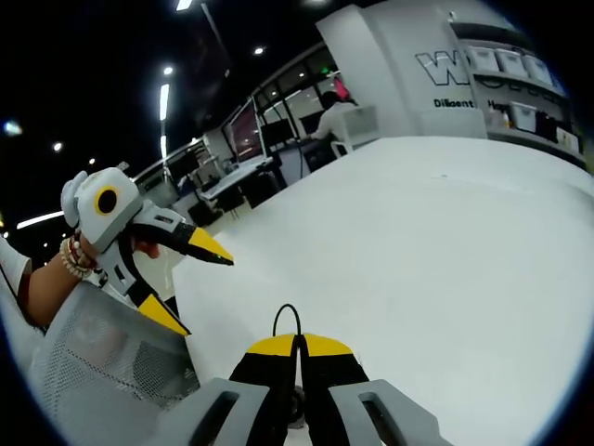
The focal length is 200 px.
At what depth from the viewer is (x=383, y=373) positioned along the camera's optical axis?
0.12m

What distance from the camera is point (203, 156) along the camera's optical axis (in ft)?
15.24

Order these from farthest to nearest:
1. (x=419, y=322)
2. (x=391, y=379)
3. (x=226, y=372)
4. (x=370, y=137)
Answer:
1. (x=370, y=137)
2. (x=226, y=372)
3. (x=419, y=322)
4. (x=391, y=379)

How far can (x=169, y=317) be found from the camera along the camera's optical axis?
12.3 centimetres

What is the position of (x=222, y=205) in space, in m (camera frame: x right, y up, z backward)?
(-1.421, 0.552, -3.406)

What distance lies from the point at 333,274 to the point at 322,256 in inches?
1.78

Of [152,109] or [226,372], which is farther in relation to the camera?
[152,109]

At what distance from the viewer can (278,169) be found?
0.82 metres

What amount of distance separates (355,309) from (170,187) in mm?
5407

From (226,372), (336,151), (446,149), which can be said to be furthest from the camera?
(336,151)

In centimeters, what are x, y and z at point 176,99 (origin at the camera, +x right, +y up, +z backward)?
(-231.1, 256.2, -250.1)

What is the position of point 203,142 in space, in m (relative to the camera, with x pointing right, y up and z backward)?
(-2.648, 2.578, -4.549)

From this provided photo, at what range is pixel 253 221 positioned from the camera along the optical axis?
519 millimetres

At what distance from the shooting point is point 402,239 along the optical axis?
25.5cm

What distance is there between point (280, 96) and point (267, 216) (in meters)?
4.08

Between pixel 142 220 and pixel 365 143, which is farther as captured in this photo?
pixel 365 143

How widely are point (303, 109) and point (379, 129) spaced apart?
2327mm

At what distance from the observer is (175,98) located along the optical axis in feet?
7.97

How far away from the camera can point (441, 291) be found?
0.534ft

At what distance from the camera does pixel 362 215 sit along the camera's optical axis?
0.35 m

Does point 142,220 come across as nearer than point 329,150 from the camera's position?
Yes

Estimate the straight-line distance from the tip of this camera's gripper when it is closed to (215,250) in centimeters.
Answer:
10.3

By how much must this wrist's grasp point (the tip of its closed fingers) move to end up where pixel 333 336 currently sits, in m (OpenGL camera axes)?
(0.030, -0.038, -0.049)

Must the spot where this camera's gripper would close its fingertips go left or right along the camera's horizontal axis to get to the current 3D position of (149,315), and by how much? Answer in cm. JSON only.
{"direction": "left", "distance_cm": 12.6}

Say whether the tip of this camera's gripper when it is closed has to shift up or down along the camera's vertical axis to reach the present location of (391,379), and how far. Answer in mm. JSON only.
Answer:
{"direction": "down", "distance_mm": 56}

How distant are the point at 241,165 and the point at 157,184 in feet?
15.59

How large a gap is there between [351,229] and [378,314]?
17.2 cm
